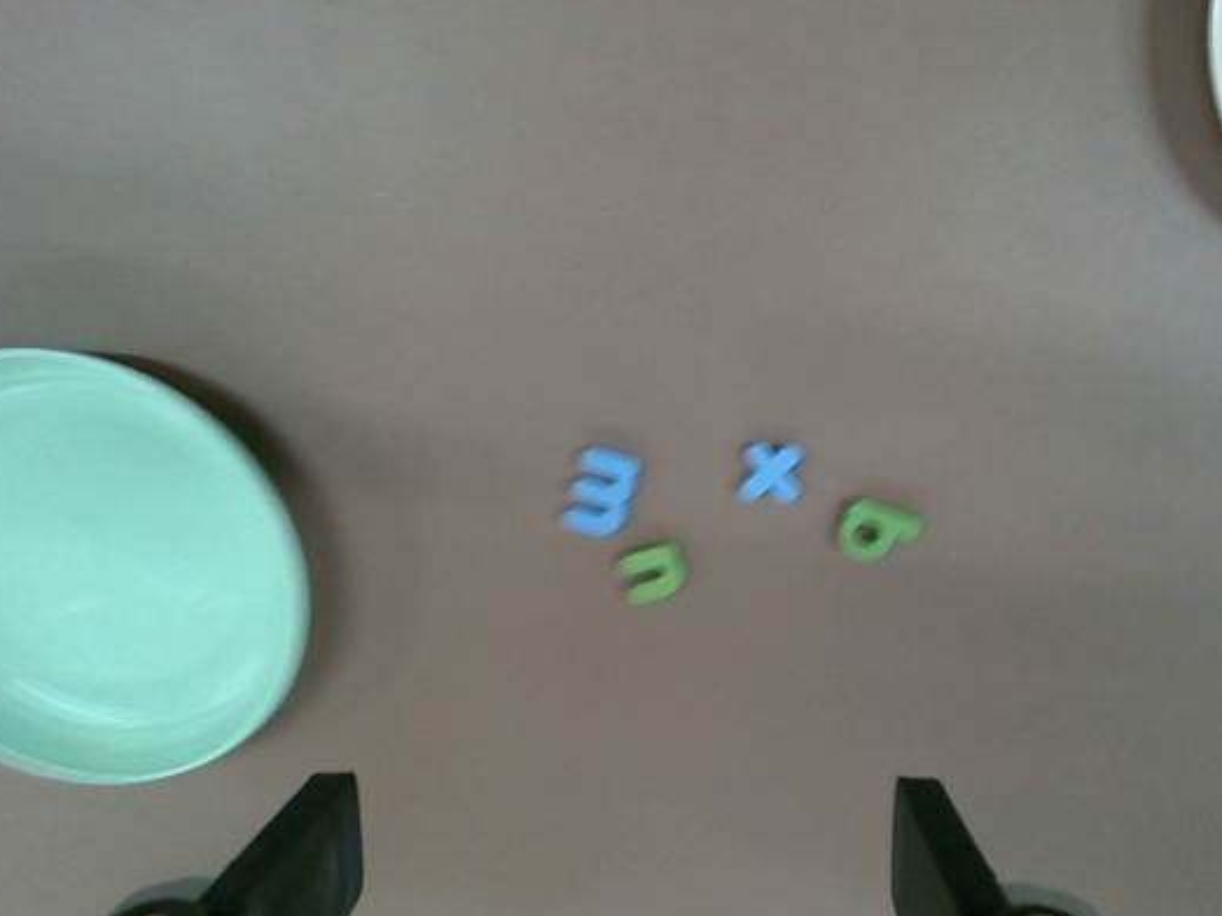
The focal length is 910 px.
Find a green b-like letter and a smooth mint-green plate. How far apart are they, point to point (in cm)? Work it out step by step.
Green b-like letter: at (870, 529), depth ≈ 40.3 cm
Smooth mint-green plate: at (117, 571), depth ≈ 40.5 cm
Difference across the image ≈ 33.8 cm
Depth difference = 40.5 − 40.3 = 0.2 cm
Total distance = √(difference across the image² + depth difference²) = √(33.8² + 0.2²) = 33.8 cm
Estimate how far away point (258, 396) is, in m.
0.387
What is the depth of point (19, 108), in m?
0.355
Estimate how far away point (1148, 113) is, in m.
0.354
